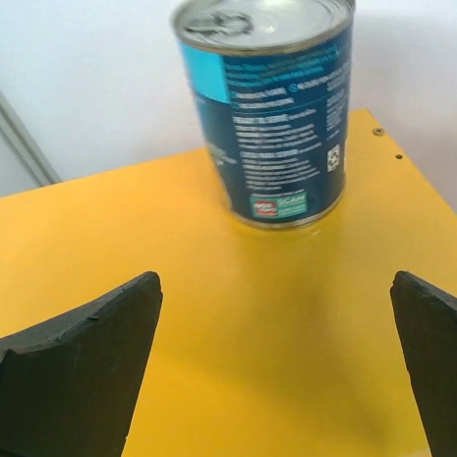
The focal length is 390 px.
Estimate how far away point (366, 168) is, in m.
0.266
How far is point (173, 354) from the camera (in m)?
0.189
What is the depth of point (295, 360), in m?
0.183
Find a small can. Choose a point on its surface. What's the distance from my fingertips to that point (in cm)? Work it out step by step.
Where the fingertips would meet: at (275, 279), depth: about 14.9 cm
Small can: at (269, 61), depth: about 15.5 cm
Forward = object depth - fingertip depth = 15.5 - 14.9 = 0.6 cm
Right of the fingertips: about -0.2 cm
Down from the fingertips: about -8.7 cm
Distance = sqrt(forward^2 + right^2 + down^2) = sqrt(0.6^2 + (-0.2)^2 + (-8.7)^2) = 8.7 cm
